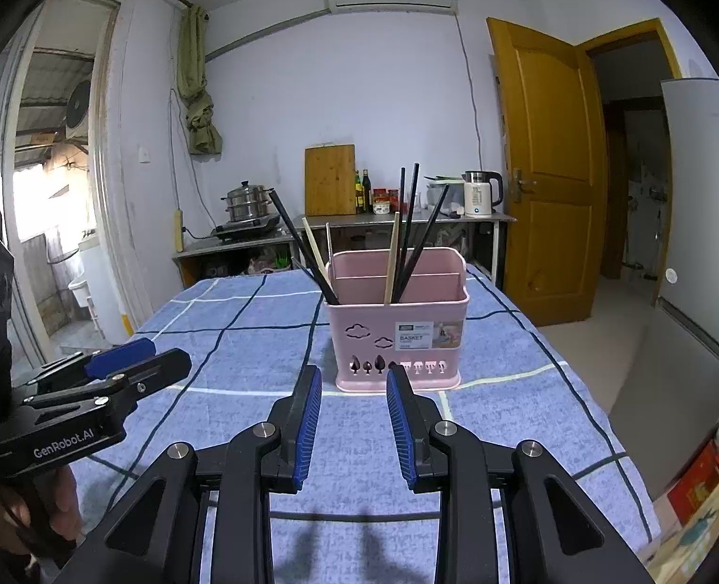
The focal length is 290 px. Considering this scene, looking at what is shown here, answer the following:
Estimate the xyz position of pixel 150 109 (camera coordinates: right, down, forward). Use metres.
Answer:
(-1.102, -1.000, 1.004)

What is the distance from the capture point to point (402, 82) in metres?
1.441

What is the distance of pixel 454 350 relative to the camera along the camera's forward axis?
290mm

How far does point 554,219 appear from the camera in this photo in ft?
4.523

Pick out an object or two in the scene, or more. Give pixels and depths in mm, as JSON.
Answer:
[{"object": "pink basket", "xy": [396, 325], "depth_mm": 283}, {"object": "kettle", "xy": [480, 200], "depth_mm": 1275}, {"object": "blue checked tablecloth", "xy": [241, 325], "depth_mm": 484}, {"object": "metal shelf", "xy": [379, 220], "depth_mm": 1391}, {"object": "cutting board", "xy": [330, 180], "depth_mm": 1640}]

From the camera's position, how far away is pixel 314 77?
1.440 m

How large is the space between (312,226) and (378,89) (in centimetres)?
101.2

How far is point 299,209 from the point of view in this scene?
1758 millimetres

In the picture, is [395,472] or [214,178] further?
[214,178]

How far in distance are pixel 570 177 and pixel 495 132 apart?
0.566m

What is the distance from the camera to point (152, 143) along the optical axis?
1.090 metres

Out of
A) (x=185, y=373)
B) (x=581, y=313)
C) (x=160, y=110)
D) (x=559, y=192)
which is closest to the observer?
(x=185, y=373)

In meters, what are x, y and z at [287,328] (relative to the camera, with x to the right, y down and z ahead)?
(-0.118, 0.060, 0.461)

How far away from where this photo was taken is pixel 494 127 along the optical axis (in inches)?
59.53

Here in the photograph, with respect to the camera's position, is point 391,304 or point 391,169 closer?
point 391,304

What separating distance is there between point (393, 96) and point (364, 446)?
6.063ft

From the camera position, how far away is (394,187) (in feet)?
5.545

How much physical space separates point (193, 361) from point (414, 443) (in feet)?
1.382
